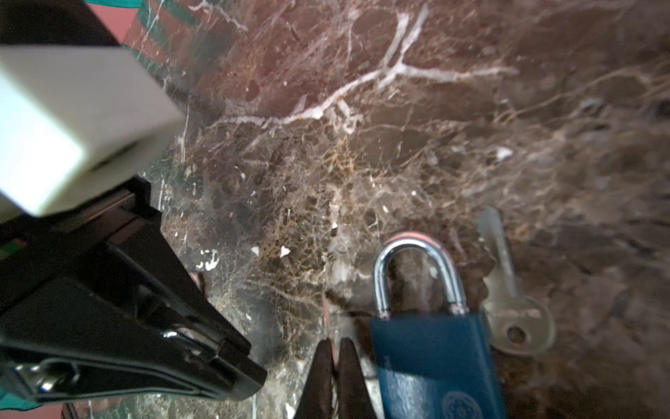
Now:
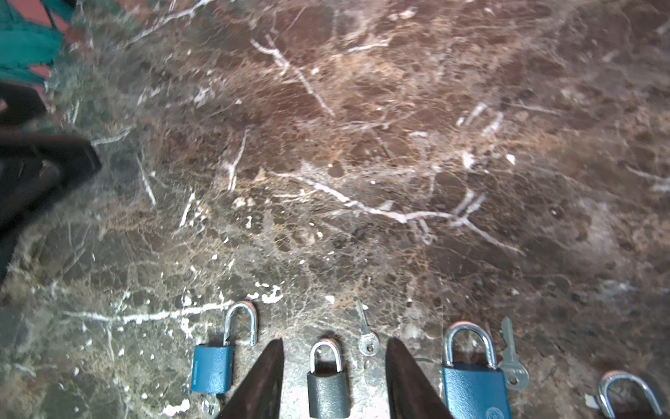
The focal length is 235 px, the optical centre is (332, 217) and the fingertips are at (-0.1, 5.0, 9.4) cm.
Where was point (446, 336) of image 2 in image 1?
[375, 266]
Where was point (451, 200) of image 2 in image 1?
[376, 48]
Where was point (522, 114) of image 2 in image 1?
out of view
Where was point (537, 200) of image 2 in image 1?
out of view
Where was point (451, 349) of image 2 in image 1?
[384, 287]
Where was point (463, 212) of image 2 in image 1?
[396, 56]
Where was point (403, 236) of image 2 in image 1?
[320, 136]
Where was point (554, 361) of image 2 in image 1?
[621, 281]
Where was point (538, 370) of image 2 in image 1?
[579, 308]
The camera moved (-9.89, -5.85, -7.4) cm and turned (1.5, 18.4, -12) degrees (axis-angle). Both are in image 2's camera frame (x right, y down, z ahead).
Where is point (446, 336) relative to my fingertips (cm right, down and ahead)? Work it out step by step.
Same point in image 1: (375, 266)
Lens distortion: small
With the camera's turn undone = (375, 266) rotated by (-1.5, -18.4, 12) degrees = (288, 272)
Parallax in x = 288 - 446 = -158 px
Pixels from centre = 288 - 332 = -44 px
Depth = (focal length × move right - pixels from centre × move ahead) / parallax = (235 × (-9.89) - (-44) × (-7.4)) / (-158) = (-2324.15 - 325.6) / (-158) = -2649.75 / (-158) = 16.8 cm
Right of the camera ≈ 8.2 cm
Down from the camera ≈ 7.9 cm
From the fingertips = (right, down, depth) - fingertips = (8.2, 7.9, 16.8) - (-0.1, 5.0, 9.4) = (8.3, 2.9, 7.4) cm
Between the fingers? no
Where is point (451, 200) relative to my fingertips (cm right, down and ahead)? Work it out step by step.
Same point in image 1: (376, 48)
Lens distortion: small
With the camera's turn undone = (376, 48) rotated by (-1.5, -18.4, 12) degrees = (332, 66)
Parallax in y = 66 - 200 = -134 px
Pixels from centre = 66 - 217 = -151 px
Depth = (focal length × move down - pixels from centre × move ahead) / parallax = (235 × (-5.85) - (-151) × (-7.4)) / (-134) = (-1374.75 - 1117.4) / (-134) = -2492.15 / (-134) = 18.6 cm
Right of the camera = (x - centre x) × depth / focal length = (451 - 332) × 18.6 / 235 = 9.4 cm
Down from the camera = (y - centre y) × depth / focal length = (200 - 217) × 18.6 / 235 = -1.3 cm
From the fingertips = (right, down, depth) - fingertips = (9.4, -1.3, 18.6) - (-0.1, 5.0, 9.4) = (9.5, -6.3, 9.2) cm
Between the fingers? no
